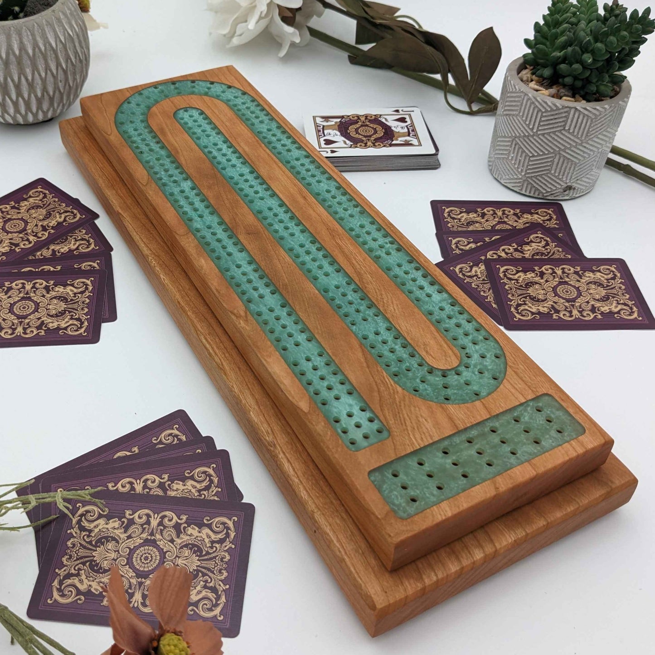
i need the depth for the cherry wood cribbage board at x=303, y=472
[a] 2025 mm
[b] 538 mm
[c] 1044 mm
b

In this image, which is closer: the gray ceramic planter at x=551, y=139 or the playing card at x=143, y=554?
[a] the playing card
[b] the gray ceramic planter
a

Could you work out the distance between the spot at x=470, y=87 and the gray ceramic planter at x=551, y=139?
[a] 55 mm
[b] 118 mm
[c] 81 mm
b

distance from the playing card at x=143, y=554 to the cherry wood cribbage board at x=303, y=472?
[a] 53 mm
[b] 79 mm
b

